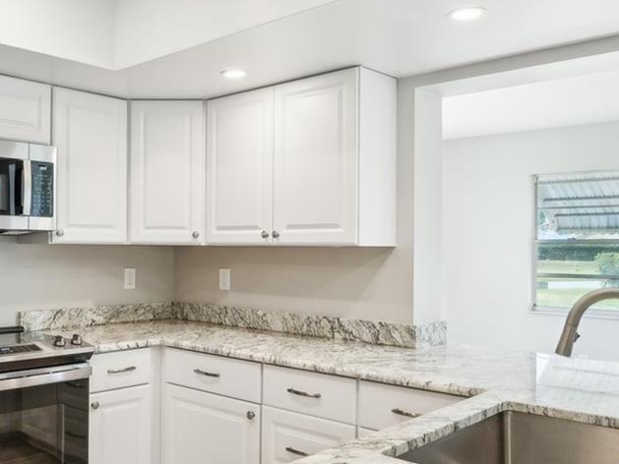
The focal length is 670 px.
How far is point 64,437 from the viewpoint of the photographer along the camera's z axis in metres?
2.66

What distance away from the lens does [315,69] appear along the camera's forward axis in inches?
119

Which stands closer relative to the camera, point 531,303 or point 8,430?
point 8,430

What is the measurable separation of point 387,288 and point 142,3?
66.4 inches

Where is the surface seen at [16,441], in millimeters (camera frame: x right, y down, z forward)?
(-1179, 846, 2484)

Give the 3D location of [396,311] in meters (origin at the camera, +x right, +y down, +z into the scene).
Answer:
(0.37, 0.37, 3.19)

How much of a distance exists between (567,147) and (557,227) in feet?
2.32

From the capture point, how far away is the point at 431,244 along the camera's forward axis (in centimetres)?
327

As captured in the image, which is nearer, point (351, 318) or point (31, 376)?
point (31, 376)

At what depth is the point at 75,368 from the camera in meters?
2.68

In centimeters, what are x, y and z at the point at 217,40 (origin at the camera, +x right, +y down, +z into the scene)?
(-36, -72, 250)

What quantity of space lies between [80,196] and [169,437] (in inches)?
49.2

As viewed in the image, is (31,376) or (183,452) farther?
(183,452)

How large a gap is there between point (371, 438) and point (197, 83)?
6.94 ft

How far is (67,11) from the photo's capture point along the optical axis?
265 cm

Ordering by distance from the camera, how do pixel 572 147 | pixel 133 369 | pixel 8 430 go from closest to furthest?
pixel 8 430
pixel 133 369
pixel 572 147

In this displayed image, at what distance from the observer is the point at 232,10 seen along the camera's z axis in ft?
7.97

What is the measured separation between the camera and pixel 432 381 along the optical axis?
7.82 ft

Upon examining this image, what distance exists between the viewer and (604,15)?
249cm

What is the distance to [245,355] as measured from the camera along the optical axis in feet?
9.35

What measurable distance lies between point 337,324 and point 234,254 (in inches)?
29.6

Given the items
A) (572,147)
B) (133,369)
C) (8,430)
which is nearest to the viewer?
(8,430)

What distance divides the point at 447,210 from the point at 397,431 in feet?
18.1
